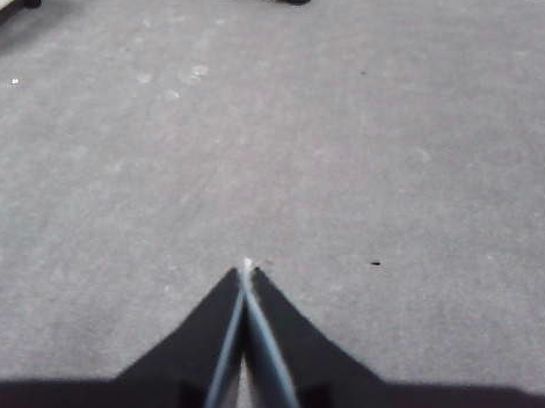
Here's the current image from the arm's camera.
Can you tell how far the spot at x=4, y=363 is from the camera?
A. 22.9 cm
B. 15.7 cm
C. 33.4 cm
A.
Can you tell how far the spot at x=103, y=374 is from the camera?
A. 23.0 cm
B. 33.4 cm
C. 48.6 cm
A.
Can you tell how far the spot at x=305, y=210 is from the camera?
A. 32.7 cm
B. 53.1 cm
A.
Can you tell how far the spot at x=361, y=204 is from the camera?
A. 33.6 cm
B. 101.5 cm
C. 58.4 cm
A.
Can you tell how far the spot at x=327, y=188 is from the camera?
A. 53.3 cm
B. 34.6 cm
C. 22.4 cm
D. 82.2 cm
B.
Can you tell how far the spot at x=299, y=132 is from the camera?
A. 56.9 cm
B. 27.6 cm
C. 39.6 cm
C.
